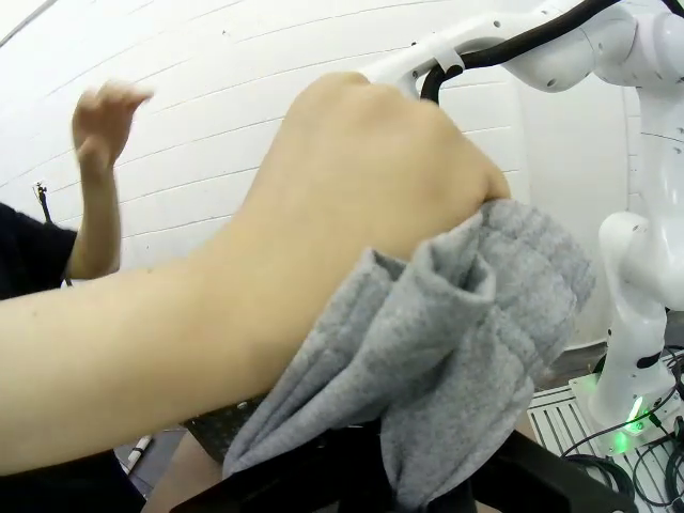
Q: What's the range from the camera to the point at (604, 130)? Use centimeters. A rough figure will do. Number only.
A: 130
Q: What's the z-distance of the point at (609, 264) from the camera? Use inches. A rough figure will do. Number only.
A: 21
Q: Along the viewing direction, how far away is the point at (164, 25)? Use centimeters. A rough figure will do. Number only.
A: 139
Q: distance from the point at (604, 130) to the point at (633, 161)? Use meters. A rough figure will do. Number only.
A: 0.22
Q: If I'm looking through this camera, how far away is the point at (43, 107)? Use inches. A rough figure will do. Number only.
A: 62
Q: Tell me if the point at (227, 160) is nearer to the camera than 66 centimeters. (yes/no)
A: No
